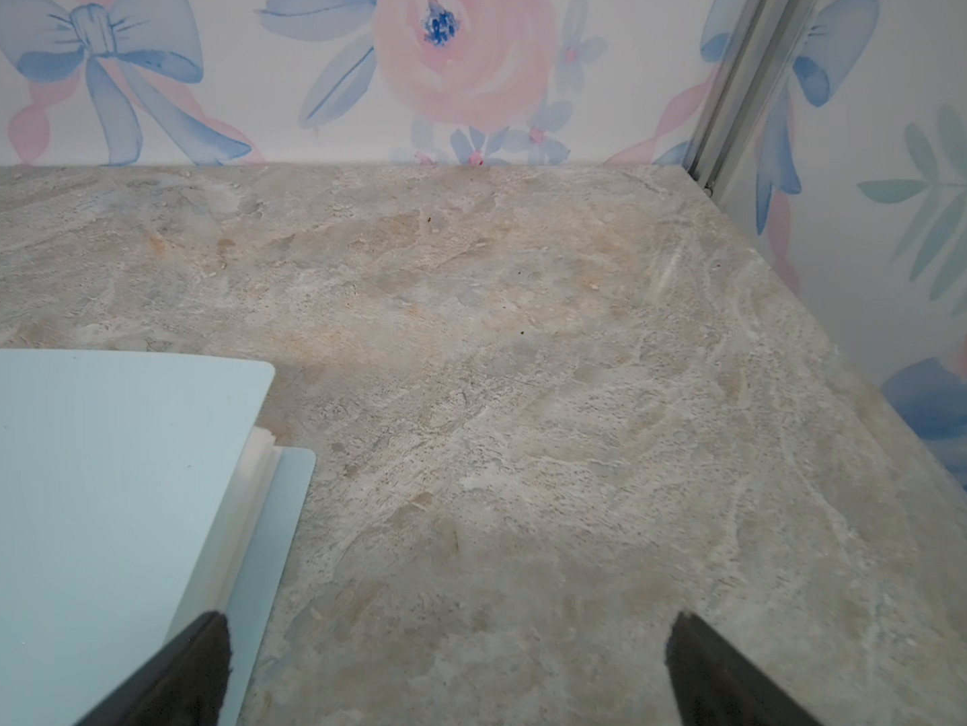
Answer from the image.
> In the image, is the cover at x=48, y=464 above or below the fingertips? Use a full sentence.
The cover at x=48, y=464 appears above the fingertips in the image.
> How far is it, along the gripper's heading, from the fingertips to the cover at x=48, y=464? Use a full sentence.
Only counting the approach direction, the cover at x=48, y=464 is forward of the fingertip plane by 5.4 cm.
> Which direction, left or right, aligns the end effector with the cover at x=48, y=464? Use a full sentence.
In the photo, the cover at x=48, y=464 is found to the left of the gripper.
